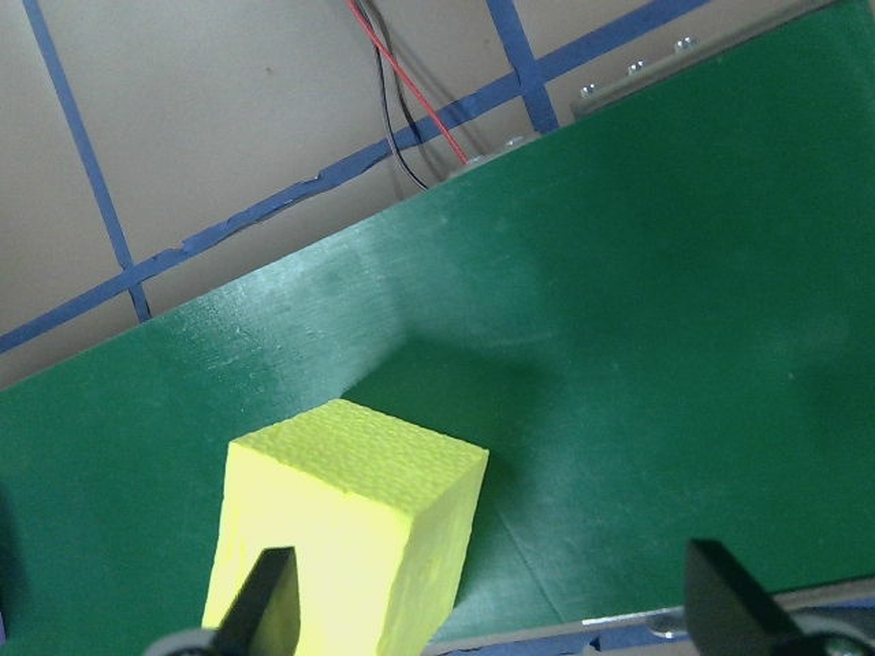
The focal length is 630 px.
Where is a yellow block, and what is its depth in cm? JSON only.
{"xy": [349, 525], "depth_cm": 16.8}
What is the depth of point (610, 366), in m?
0.194
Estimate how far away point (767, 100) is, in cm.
17.0
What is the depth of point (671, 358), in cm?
18.7
